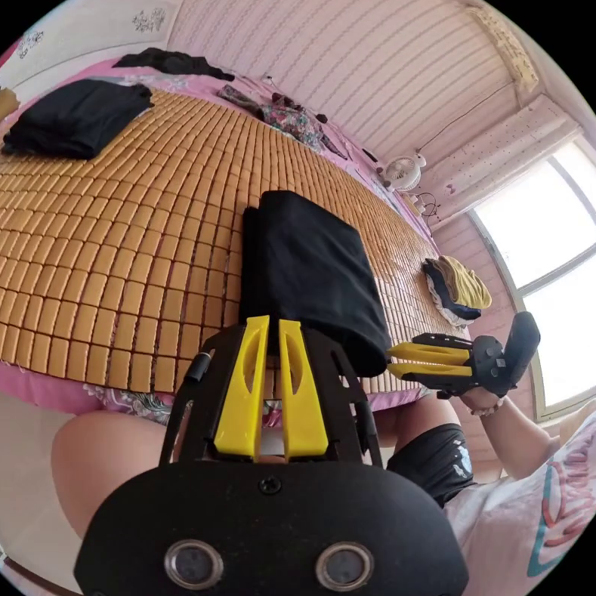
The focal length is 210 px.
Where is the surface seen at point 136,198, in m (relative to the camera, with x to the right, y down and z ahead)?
(-0.224, -0.149, 0.228)

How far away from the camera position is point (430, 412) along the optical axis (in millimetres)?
437

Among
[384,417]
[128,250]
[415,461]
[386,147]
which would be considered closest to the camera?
[128,250]

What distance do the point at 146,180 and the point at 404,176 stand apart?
51.98 inches

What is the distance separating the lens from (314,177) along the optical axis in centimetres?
58.6

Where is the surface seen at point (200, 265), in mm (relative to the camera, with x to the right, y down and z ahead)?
(-123, -44, 252)

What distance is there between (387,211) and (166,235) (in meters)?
0.926

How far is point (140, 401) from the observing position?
16.1 centimetres

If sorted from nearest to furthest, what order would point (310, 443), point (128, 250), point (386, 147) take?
point (310, 443) → point (128, 250) → point (386, 147)

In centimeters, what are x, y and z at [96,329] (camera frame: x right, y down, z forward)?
(-20.3, 2.7, 15.1)

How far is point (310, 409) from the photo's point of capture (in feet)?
0.231

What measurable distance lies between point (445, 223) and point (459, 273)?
4.513ft

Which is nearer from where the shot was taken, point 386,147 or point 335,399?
point 335,399

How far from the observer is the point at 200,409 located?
64 millimetres

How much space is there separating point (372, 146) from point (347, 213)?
1.695 meters

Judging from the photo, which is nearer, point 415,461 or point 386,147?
point 415,461

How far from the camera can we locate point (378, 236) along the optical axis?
67.5 centimetres

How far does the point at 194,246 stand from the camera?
261 millimetres

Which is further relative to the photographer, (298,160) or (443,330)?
(443,330)

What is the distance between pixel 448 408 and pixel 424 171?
93.88 inches

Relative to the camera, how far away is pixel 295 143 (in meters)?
0.659

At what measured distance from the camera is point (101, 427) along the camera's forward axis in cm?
11.8

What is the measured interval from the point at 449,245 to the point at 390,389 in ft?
6.559
